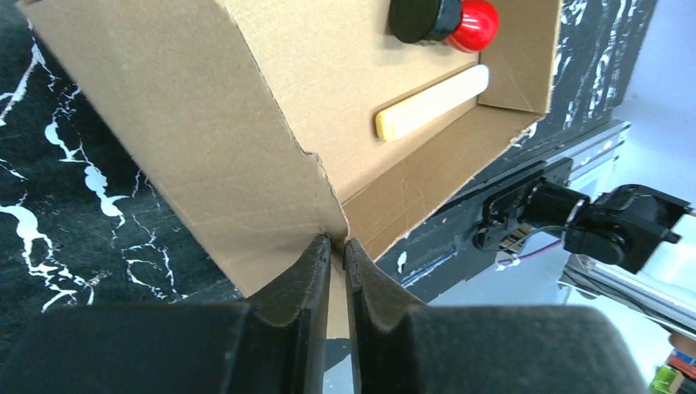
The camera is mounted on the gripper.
The lateral move that lines the hand up with the black cap at column 423, row 20 is 5.4 cm to the right.
Counting only the direction the gripper points, the cardboard at column 238, row 88 is ahead of the jaw tips by 1.5 cm.
Measured along the approach axis, the fingertips are short of the black cap at column 423, row 20 by 14.5 cm.
